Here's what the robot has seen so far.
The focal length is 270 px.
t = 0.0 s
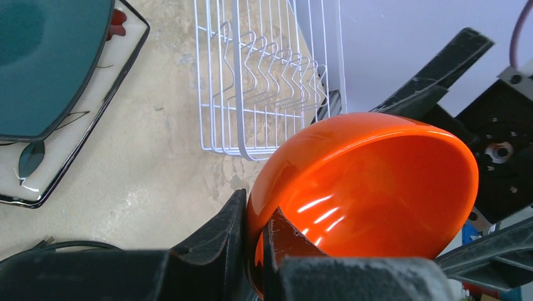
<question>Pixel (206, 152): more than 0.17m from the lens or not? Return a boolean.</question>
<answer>true</answer>
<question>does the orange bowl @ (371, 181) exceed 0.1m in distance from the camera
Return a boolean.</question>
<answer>true</answer>
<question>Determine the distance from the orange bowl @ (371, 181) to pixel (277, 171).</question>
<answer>0.077m</answer>
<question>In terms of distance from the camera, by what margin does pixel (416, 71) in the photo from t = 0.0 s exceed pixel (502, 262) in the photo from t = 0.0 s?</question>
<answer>0.495m</answer>
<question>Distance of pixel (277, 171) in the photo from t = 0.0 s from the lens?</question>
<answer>0.111m</answer>
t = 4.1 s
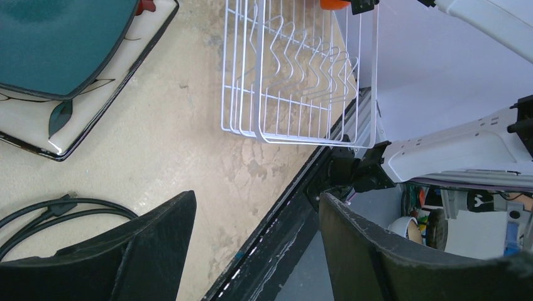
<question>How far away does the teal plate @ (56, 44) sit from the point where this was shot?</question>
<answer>0.224m</answer>
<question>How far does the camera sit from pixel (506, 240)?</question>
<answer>2.234m</answer>
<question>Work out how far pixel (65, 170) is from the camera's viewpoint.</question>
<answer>0.273m</answer>
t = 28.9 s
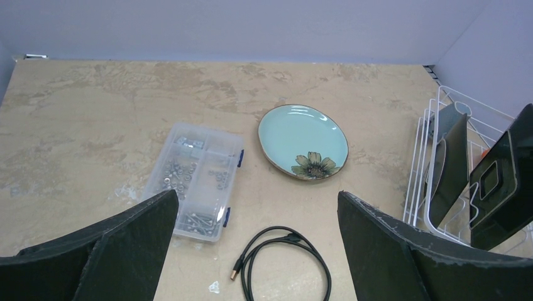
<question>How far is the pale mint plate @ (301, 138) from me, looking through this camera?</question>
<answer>0.599m</answer>
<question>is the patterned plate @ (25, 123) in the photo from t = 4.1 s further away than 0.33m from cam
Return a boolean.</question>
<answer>false</answer>
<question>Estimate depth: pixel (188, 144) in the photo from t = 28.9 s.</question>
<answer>0.489m</answer>
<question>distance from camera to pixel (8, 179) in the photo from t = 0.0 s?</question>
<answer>0.201m</answer>
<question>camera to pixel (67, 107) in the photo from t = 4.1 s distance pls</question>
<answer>0.239m</answer>
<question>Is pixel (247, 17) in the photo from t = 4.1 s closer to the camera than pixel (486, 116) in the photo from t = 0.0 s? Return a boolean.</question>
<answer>false</answer>
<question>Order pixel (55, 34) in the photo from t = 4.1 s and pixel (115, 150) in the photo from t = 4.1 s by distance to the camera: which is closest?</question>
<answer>pixel (55, 34) in the photo from t = 4.1 s</answer>
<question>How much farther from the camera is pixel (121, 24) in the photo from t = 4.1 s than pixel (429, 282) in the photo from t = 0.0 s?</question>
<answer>0.225m</answer>
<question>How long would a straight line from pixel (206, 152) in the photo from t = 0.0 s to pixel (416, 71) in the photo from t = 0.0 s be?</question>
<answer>0.549m</answer>
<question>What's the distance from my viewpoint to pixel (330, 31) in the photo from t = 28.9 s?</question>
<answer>0.726m</answer>
